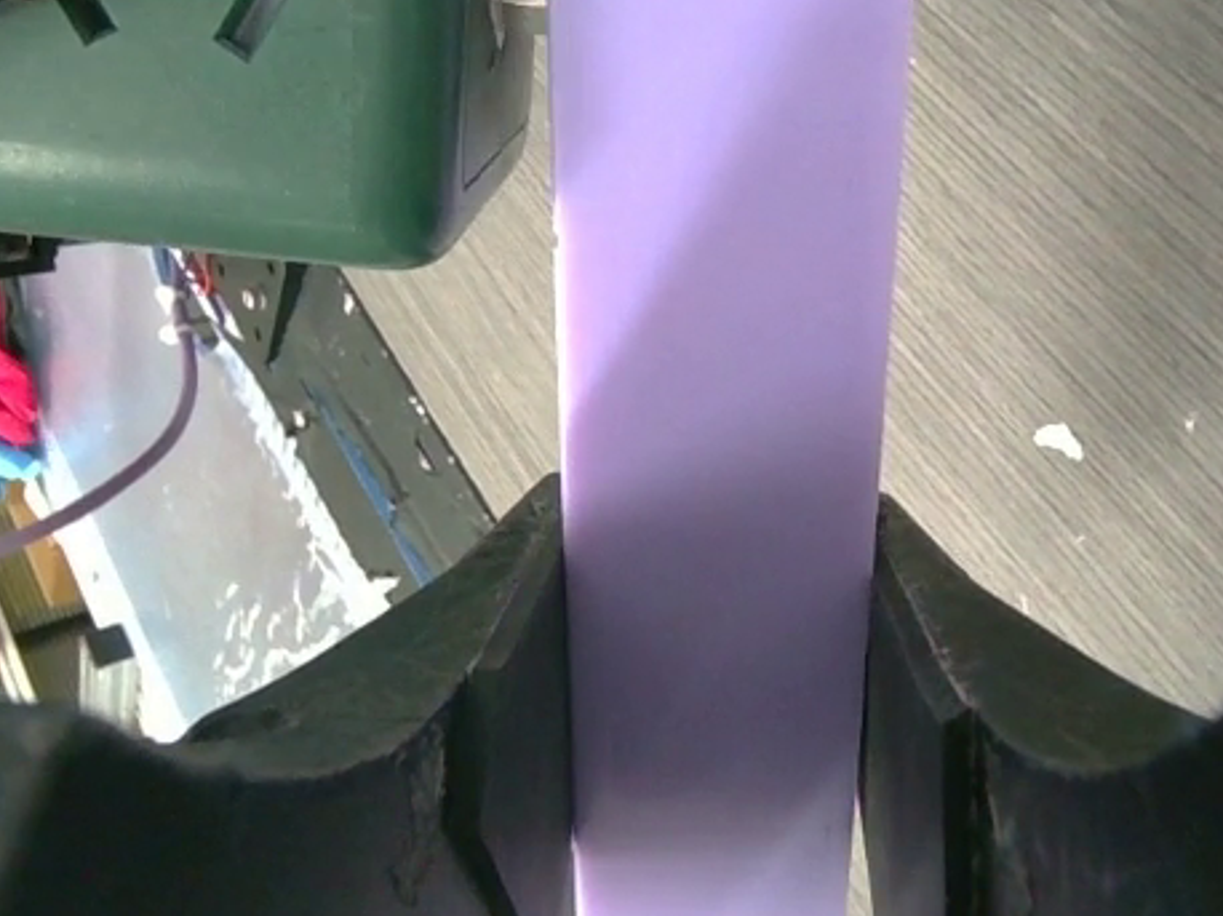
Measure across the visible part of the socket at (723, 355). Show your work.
True size ≈ 2.9 cm
Edges: (559, 355), (885, 355)
Apparent size = 885 - 559 = 326 px
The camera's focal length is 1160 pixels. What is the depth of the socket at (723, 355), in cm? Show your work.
Depth = focal length · true size / apparent size = 1160 · 2.9 / 326 = 10.3 cm
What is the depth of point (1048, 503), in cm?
22.8
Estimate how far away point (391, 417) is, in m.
0.436
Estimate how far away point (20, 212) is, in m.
0.091
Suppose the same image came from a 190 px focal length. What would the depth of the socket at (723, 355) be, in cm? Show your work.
Depth = focal length · true size / apparent size = 190 · 2.9 / 326 = 1.7 cm
